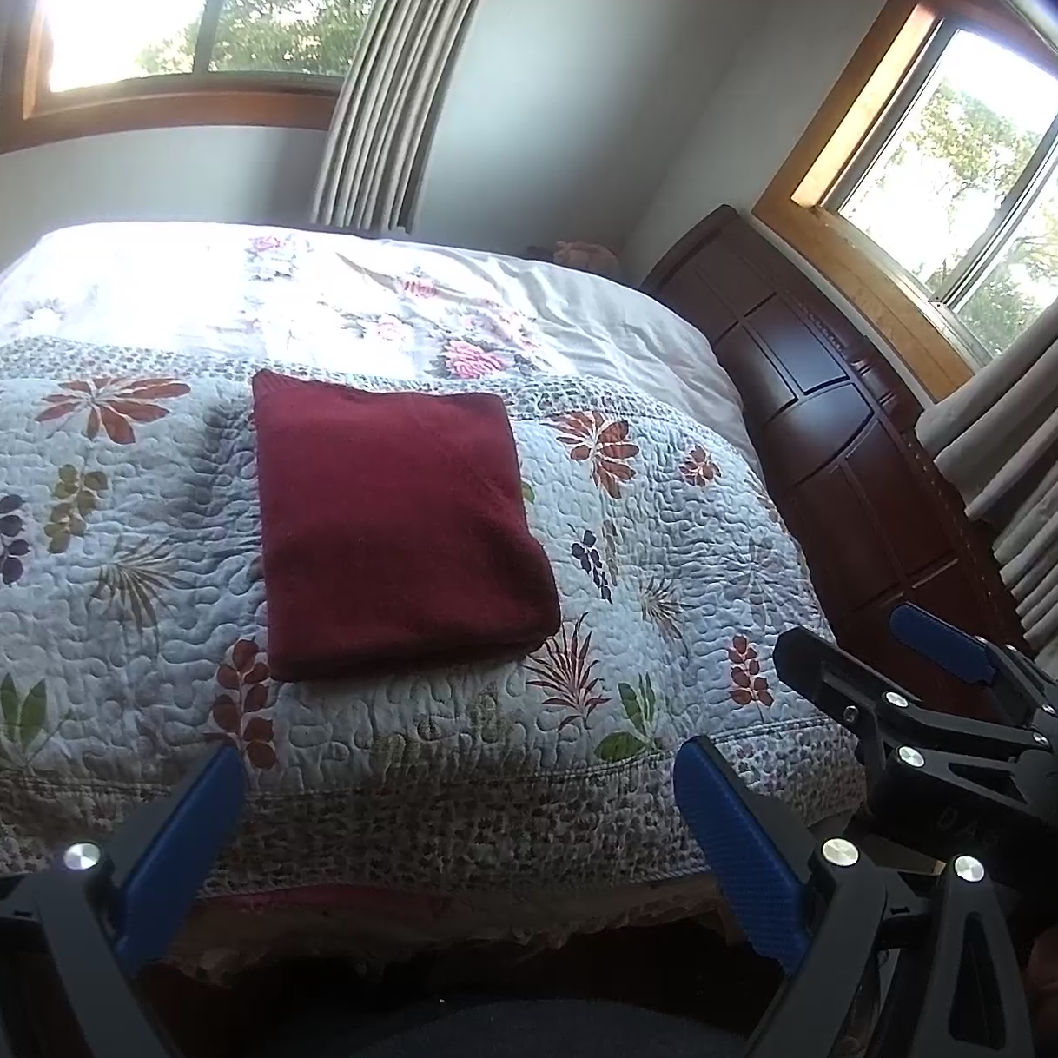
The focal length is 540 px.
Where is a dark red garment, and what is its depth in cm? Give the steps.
Location: (395, 522)
Edges: (261, 527), (525, 511)
Apparent size = √((525 - 261)² + (527 - 511)²) = 264 px
Physical size ≈ 22.0 cm
Distance from the camera = focal length · physical size / apparent size = 540 · 22.0 / 264 = 45.0 cm
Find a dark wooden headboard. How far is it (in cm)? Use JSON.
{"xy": [834, 448], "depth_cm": 98.5}
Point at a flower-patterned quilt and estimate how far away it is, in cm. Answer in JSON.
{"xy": [52, 605], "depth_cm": 35.1}
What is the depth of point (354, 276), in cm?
109.1
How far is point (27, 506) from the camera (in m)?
0.364
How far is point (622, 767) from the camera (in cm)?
49.3
